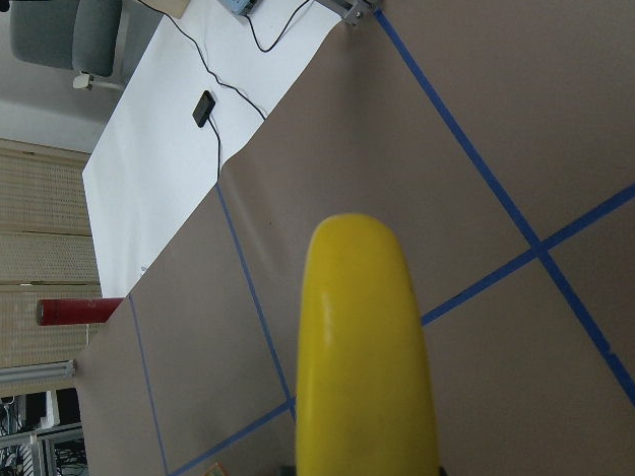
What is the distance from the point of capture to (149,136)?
126.9cm

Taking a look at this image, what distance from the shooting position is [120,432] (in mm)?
1045

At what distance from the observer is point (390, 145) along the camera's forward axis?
0.559 meters

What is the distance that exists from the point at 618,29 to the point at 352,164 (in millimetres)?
307

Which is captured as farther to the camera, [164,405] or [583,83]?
[164,405]

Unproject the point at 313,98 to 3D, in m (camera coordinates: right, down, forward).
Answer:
(-0.006, -0.196, 0.659)

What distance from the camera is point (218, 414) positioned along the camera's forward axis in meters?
0.779

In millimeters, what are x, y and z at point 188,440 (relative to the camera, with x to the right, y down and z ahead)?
(-231, 364, 841)

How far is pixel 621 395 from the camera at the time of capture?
0.378 metres

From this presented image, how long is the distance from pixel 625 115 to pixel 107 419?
1160mm

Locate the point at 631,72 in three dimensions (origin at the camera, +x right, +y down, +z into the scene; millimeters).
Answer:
(262, -138, 386)

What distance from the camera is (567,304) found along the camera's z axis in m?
0.411

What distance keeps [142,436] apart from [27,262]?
51.33 inches

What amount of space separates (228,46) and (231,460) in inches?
32.37

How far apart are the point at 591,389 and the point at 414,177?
0.271 metres

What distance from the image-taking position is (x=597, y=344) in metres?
0.392

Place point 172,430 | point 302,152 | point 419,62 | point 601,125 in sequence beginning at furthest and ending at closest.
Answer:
point 172,430 → point 302,152 → point 419,62 → point 601,125

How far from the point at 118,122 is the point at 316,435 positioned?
1.500 m

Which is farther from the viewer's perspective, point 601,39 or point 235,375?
point 235,375

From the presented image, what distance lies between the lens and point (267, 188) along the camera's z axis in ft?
2.368

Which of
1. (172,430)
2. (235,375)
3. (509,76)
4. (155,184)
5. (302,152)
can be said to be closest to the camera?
(509,76)

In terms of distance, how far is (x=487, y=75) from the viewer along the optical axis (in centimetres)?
47.7

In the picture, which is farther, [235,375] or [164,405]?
[164,405]
